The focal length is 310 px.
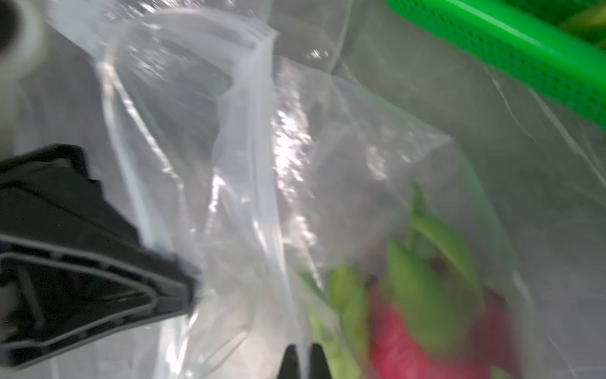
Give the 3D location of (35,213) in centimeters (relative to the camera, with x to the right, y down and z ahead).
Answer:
(-9.6, 0.8, 10.9)

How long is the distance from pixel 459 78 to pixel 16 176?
0.923 ft

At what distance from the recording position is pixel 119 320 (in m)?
0.117

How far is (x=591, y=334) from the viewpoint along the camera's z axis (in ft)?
0.702

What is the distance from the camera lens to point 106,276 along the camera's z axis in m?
0.113

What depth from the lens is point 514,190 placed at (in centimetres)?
23.4

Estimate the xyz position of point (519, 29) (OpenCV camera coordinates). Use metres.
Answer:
(0.107, -0.074, 0.157)

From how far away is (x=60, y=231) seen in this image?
0.109 metres

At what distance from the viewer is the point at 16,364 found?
11.2 centimetres

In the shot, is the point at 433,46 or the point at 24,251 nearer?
the point at 24,251

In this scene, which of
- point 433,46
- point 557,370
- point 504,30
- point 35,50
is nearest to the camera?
point 35,50

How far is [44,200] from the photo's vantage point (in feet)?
0.376

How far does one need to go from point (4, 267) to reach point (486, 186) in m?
0.275

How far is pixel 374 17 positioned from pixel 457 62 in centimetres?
7.9

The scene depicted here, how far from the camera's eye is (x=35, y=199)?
11.3 centimetres

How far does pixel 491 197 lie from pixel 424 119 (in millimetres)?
74

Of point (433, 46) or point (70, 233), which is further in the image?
point (433, 46)

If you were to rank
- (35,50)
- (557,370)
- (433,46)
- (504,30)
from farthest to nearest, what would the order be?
1. (433,46)
2. (557,370)
3. (504,30)
4. (35,50)

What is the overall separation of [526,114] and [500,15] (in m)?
0.108

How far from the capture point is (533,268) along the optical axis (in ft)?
0.740

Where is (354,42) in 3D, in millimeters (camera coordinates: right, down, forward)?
(45, -120, 274)

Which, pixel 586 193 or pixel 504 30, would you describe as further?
pixel 586 193

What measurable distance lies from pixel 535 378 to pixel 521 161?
140mm
